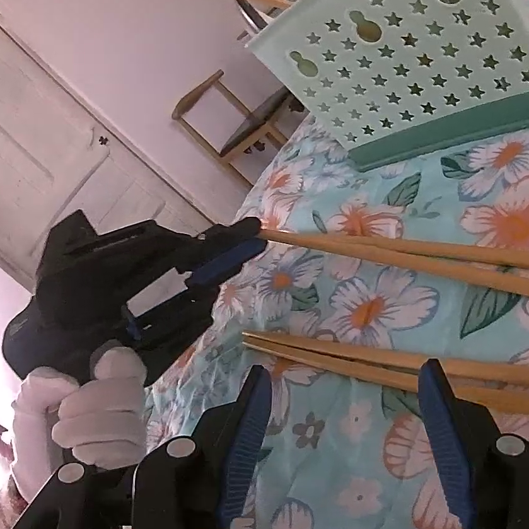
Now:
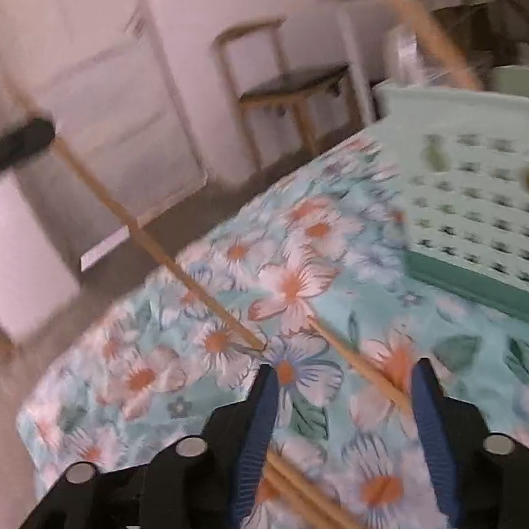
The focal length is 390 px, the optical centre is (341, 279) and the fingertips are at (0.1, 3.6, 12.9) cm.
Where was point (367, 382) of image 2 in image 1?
[341, 254]
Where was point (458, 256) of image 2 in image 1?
[376, 128]
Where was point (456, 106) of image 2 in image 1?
[289, 22]
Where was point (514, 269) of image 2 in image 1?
[417, 107]
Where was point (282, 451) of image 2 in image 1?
[288, 329]
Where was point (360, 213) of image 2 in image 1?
[309, 154]
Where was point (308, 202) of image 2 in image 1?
[273, 173]
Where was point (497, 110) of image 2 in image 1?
[313, 4]
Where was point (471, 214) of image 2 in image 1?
[357, 89]
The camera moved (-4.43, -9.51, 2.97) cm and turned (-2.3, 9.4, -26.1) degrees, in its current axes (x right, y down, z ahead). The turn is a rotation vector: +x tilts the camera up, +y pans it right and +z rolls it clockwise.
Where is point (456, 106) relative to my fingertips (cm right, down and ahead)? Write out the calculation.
In image 1: (289, 22)
Lens distortion: too large to triangulate
Estimated depth ≈ 17.5 cm
Right of the camera ≈ 5.8 cm
Down from the camera ≈ -8.7 cm
Offset = (right, down, depth) − fingertips = (5.8, -8.7, 17.5) − (0.1, 3.6, 12.9) = (5.7, -12.3, 4.6) cm
Between the fingers? no
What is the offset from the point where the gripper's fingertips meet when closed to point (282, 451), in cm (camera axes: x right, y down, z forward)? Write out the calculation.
In image 1: (288, 329)
Lens distortion: too large to triangulate
Estimated depth ≈ 19.3 cm
Right of the camera ≈ -3.2 cm
Down from the camera ≈ 9.3 cm
Offset = (right, down, depth) − fingertips = (-3.2, 9.3, 19.3) − (0.1, 3.6, 12.9) = (-3.3, 5.7, 6.4) cm
Between the fingers? no
